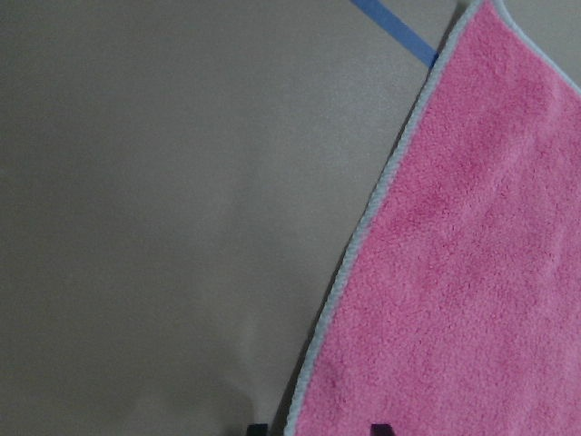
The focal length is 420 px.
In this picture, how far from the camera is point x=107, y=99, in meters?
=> 0.147 m.
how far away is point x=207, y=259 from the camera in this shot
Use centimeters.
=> 15.9 cm.
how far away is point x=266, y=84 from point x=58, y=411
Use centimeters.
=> 13.9 cm.
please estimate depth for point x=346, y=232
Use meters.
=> 0.184 m.
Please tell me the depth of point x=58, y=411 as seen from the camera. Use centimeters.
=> 13.7 cm.
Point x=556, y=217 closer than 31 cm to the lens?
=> Yes.
